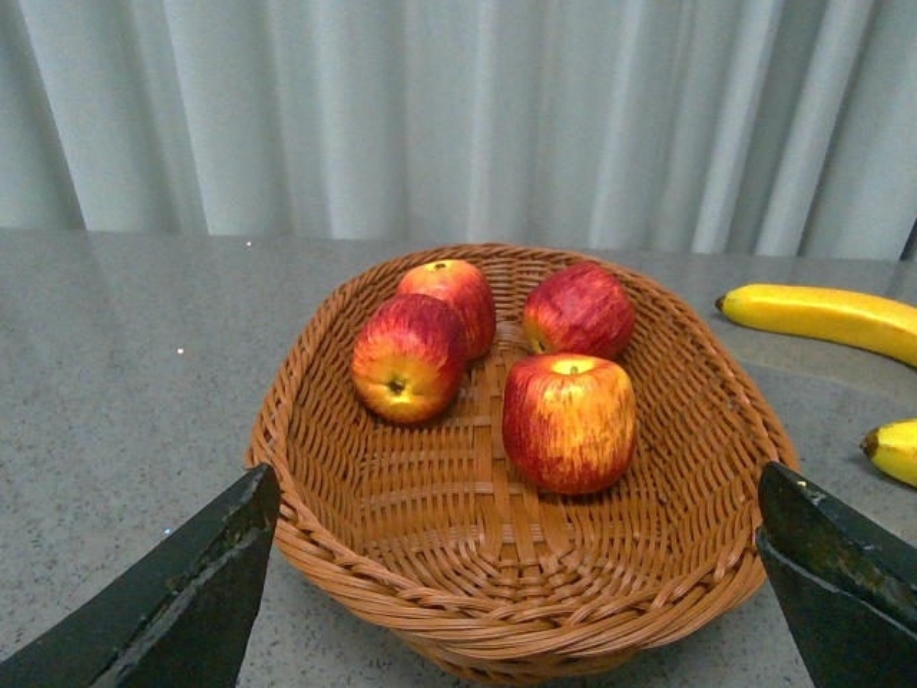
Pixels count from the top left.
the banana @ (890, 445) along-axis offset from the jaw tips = 0.17 m
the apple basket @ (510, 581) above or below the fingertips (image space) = below
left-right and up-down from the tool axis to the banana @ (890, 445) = right 0.23 m, down 0.13 m
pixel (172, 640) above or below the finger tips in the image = below
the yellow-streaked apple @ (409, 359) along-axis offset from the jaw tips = 0.19 m
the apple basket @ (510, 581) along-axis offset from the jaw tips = 0.09 m
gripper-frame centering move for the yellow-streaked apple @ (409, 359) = left 0.04 m, down 0.09 m
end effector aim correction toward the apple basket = right 0.01 m, down 0.14 m
